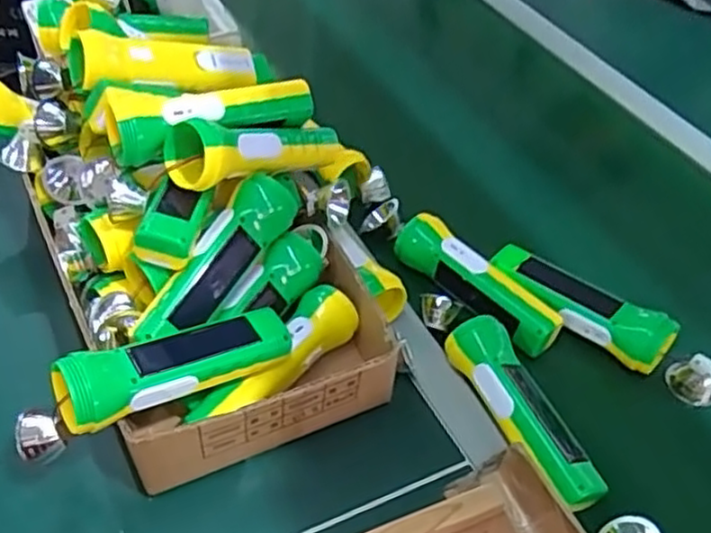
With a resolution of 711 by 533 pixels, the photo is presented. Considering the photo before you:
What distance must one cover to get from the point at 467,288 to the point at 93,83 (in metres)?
0.38

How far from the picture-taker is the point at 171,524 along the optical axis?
1.602 feet

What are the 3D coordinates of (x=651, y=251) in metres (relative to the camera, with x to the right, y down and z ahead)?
(0.588, -0.025, 1.473)

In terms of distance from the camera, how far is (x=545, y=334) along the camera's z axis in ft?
1.98

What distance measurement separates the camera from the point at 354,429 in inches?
21.91

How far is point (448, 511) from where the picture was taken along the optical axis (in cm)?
48.1

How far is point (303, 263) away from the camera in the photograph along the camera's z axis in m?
0.58

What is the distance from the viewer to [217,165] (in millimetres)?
522

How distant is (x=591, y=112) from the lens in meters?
1.40

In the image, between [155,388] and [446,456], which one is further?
[446,456]

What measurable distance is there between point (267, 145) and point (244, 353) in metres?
0.18

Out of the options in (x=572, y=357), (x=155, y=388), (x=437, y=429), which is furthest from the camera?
(x=572, y=357)

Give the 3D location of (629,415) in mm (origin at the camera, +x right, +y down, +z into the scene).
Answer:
(238, 132, 627)

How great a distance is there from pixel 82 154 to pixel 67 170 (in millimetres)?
27

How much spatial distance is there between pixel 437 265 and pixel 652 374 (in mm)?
208

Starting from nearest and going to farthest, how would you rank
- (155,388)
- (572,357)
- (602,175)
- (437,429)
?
(155,388) < (437,429) < (572,357) < (602,175)

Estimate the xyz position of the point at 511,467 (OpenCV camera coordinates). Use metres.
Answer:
(0.111, 0.145, 0.502)

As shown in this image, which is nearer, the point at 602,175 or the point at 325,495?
the point at 325,495

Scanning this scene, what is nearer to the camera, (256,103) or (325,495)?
(325,495)

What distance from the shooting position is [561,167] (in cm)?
144.7

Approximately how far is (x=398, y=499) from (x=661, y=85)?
3.068ft

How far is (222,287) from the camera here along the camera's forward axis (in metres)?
0.55

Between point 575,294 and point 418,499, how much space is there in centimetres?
24.8
